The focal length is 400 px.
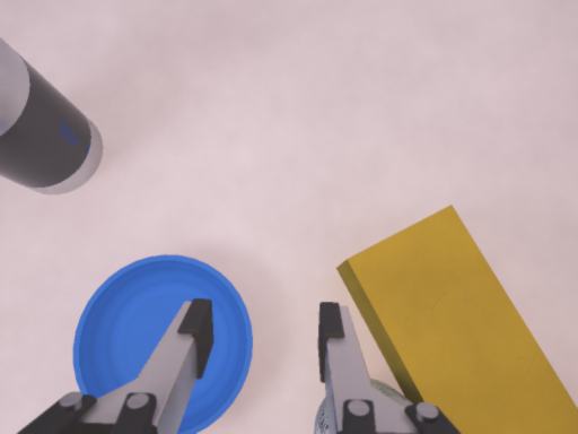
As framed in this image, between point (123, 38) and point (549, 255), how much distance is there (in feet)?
0.949

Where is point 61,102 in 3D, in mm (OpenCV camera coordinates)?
(-114, -57, 201)

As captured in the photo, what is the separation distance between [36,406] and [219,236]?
0.425 ft

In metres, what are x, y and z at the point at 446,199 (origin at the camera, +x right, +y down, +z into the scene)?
(0.092, -0.010, 0.235)

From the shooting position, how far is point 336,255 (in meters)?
0.228

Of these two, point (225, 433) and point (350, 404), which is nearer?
point (350, 404)

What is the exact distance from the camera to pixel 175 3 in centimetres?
26.4

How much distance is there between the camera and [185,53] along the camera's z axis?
0.257 meters

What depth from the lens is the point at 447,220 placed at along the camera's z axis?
0.186 meters

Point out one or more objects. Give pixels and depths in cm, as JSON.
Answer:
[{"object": "block", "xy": [455, 331], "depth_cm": 17.6}, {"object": "bowl", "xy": [143, 319], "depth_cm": 21.8}]

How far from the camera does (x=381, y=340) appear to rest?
0.200 meters

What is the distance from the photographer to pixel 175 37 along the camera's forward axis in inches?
10.20

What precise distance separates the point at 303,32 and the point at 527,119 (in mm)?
149

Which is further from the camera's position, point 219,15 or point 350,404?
point 219,15

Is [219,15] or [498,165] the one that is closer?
[498,165]

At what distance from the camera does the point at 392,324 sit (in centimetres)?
17.7

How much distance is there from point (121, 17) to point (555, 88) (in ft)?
0.917

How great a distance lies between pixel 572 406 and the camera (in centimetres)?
16.9
